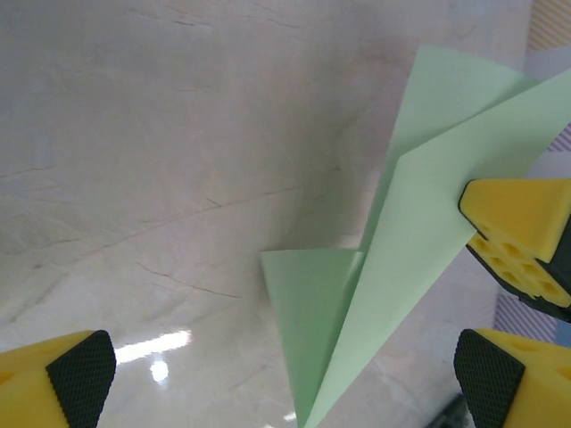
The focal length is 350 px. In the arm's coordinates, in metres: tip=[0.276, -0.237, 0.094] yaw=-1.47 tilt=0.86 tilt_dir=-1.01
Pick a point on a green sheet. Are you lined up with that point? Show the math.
Green sheet: at (417, 231)
Where the gripper would land if lowered straight down: (146, 285)
Error right in the picture ≈ 0.085 m
Error up in the picture ≈ 0.021 m
Picture right, in the arm's axes = (cos(yaw), sin(yaw)) = (cos(-1.47), sin(-1.47)) = (0.101, -0.995)
Picture up, in the arm's axes = (-sin(yaw), cos(yaw)) = (0.995, 0.101)
Move = error right * picture right + error up * picture up = 0.085 * (0.101, -0.995) + 0.021 * (0.995, 0.101) = (0.029, -0.082) m
Goal = tip + move = (0.276, -0.237) + (0.029, -0.082) = (0.305, -0.319) m
Distance to move = sqrt(0.029^2 + (-0.082)^2) = 0.087 m
Lined up (within 0.02 m)? 0.087 >= 0.02, so no
